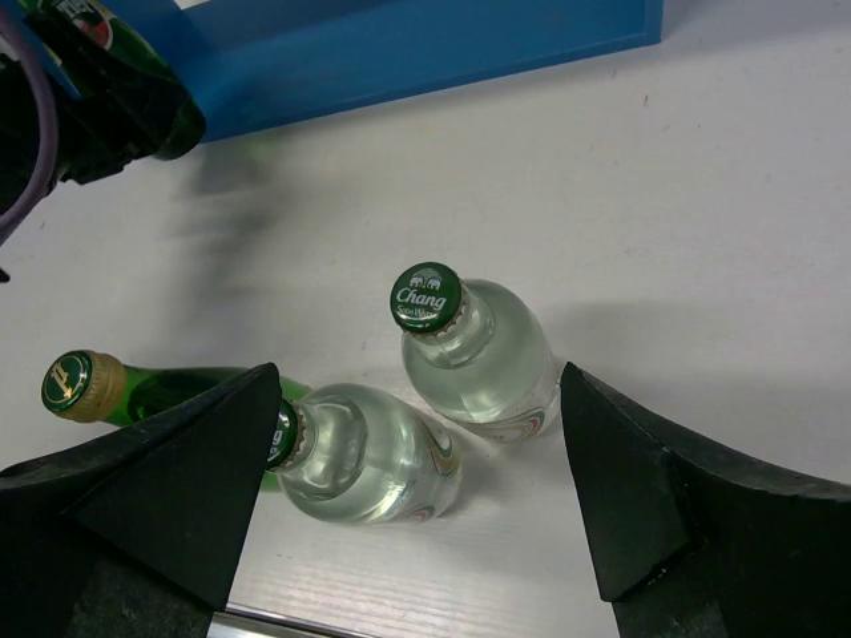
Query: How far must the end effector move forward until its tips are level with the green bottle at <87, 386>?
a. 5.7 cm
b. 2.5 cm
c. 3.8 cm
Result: b
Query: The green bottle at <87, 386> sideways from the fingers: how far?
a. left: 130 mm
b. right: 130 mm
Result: a
